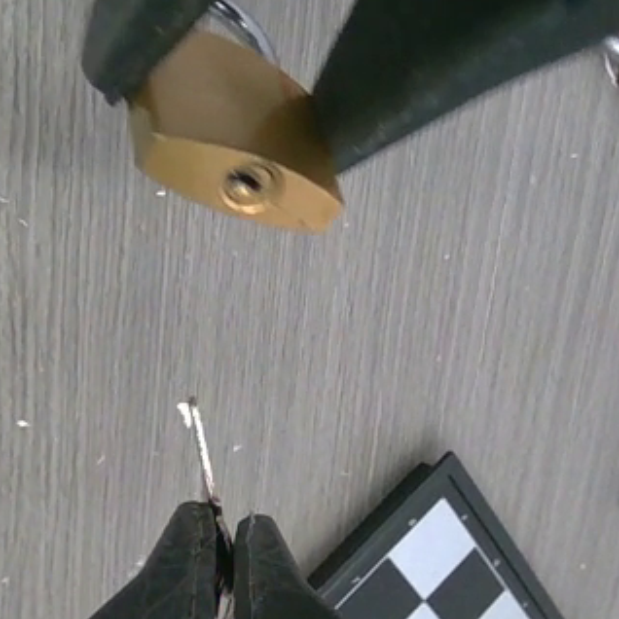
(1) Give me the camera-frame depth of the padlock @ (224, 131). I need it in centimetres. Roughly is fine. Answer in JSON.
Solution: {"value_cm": 13}
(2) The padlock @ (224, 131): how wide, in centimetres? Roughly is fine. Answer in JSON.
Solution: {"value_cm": 3}
